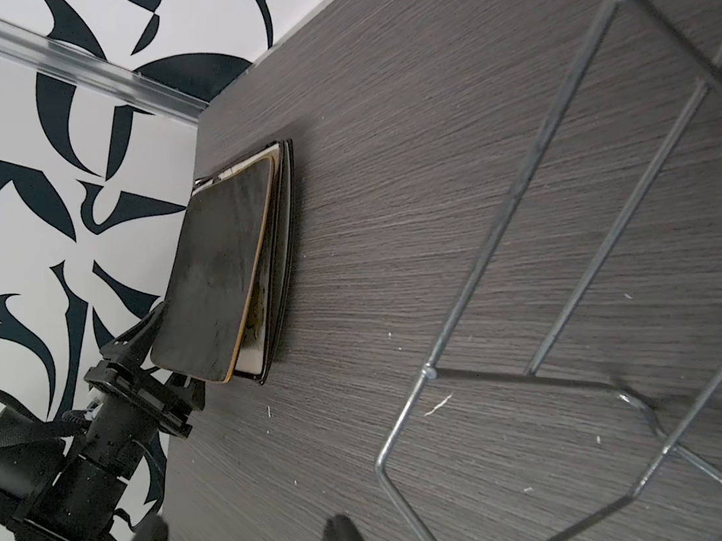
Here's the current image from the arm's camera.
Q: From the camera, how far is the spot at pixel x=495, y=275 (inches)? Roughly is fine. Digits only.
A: 11
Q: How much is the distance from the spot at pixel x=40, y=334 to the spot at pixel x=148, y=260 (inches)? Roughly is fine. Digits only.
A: 7
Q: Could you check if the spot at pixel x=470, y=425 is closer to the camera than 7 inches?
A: No
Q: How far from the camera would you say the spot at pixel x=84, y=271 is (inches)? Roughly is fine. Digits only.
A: 22
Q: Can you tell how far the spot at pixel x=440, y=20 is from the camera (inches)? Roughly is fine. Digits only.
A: 13
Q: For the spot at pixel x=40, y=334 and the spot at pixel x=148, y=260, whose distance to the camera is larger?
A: spot at pixel x=148, y=260
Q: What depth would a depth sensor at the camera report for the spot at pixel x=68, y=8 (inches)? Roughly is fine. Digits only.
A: 19
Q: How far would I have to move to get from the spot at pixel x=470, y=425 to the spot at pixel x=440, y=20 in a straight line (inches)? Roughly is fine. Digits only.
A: 10
